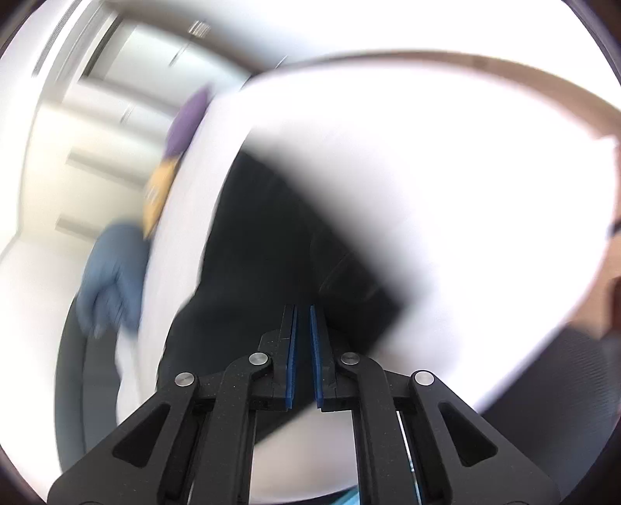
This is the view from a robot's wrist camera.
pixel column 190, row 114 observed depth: 84.1cm
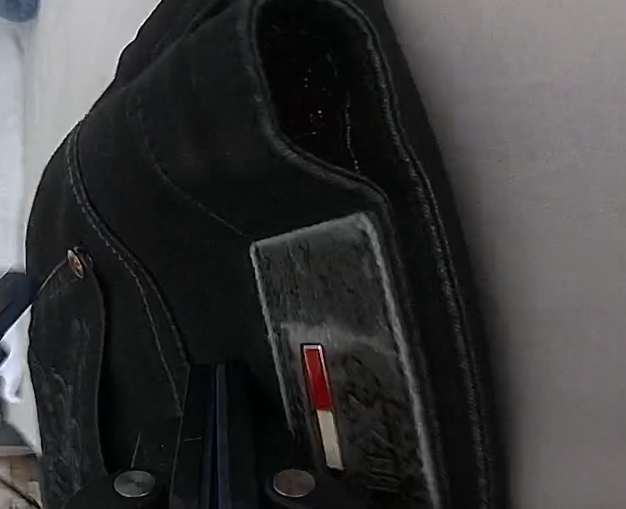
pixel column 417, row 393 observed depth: 8.7cm
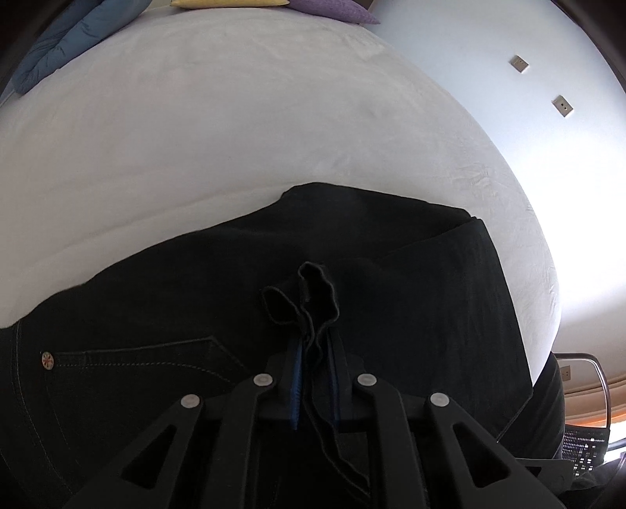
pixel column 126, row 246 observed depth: 11.5cm
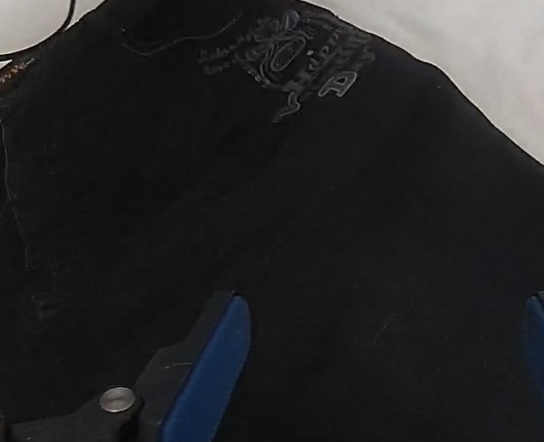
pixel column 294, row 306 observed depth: 19.8cm
